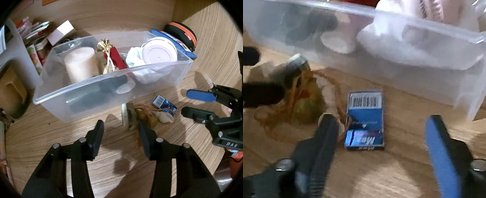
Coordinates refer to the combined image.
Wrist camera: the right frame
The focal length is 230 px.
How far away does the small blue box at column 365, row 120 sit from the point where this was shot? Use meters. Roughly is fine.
0.17 meters
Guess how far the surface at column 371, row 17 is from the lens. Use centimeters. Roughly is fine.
13 centimeters
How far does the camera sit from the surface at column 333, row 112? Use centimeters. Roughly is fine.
18 centimeters
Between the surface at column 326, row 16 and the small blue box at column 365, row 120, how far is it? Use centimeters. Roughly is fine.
8 centimeters
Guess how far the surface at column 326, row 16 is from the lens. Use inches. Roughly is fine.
6 inches
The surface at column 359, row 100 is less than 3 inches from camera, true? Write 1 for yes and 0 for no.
0
